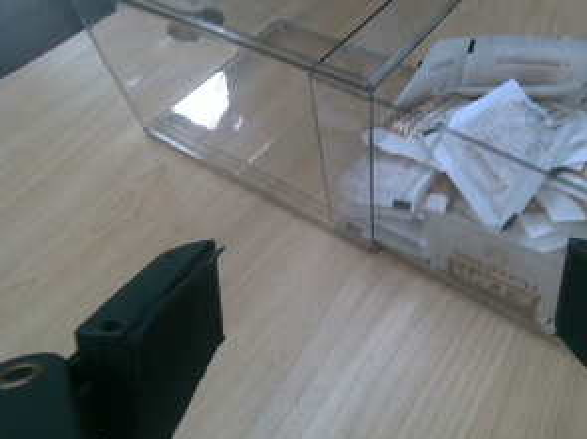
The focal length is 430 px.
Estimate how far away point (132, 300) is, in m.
0.07
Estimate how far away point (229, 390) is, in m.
0.20
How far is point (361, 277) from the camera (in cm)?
23.0
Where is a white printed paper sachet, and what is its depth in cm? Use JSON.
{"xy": [498, 144], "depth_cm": 18.6}
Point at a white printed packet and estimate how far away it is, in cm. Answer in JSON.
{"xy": [402, 175], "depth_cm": 20.2}
